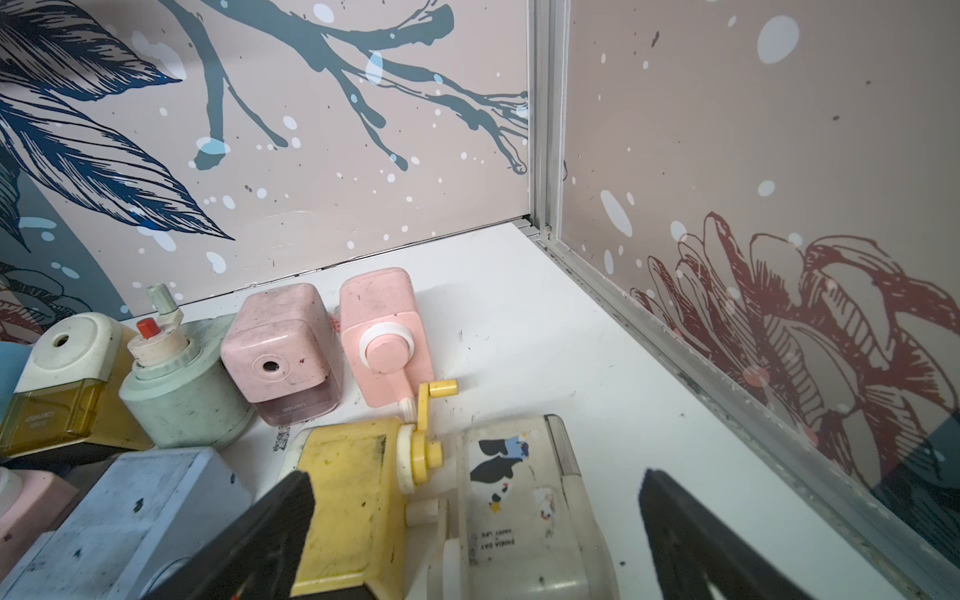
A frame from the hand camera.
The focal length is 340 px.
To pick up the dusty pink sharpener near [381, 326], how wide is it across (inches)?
2.0
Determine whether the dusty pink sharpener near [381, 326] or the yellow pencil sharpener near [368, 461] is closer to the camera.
yellow pencil sharpener
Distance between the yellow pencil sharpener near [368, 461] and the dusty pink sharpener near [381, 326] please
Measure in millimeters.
75
